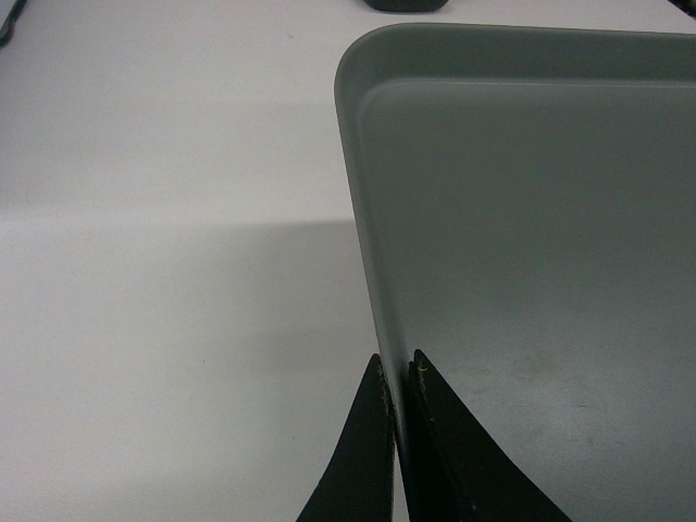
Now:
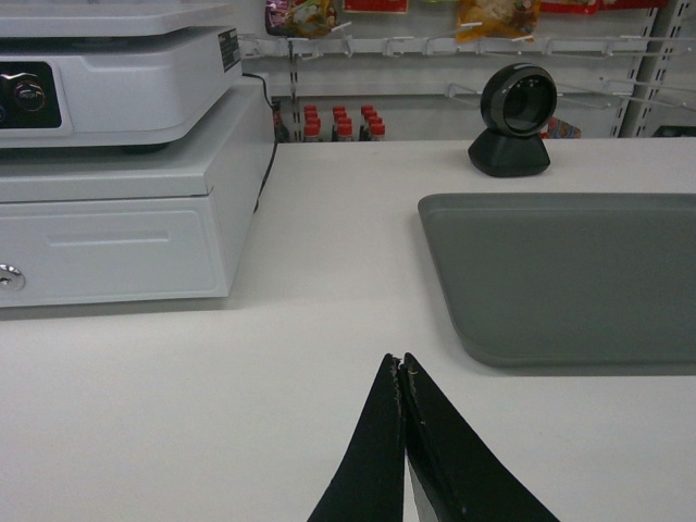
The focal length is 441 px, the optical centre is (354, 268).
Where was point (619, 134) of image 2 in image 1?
out of view
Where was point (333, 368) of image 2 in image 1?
[64, 336]
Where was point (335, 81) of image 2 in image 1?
out of view
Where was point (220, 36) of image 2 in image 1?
out of view
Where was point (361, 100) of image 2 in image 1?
out of view
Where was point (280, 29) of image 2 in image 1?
out of view
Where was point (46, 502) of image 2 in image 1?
out of view
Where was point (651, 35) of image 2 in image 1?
out of view
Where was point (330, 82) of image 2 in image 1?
out of view
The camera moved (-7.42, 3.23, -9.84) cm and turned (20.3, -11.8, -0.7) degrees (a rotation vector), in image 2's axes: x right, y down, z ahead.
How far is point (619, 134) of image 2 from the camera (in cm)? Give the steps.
In image 1: out of view, so can't triangulate
Estimated depth ≈ 128.3 cm
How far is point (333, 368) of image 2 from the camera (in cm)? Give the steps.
In image 1: (64, 336)
Lens distortion: small
Without the rotation = (64, 336) rotated by (-20.3, 11.8, 0.7) degrees = (154, 492)
Disparity in x = 154 − 333 = -179 px
Pixels from centre = 154 − 354 = -200 px
Depth = (focal length × move right − pixels from centre × move ahead) ÷ disparity = (441 × (-7.42) − (-200) × (-9.84)) ÷ (-179) = (-3272.22 − 1968) ÷ (-179) = -5240.22 ÷ (-179) = 29.3 cm
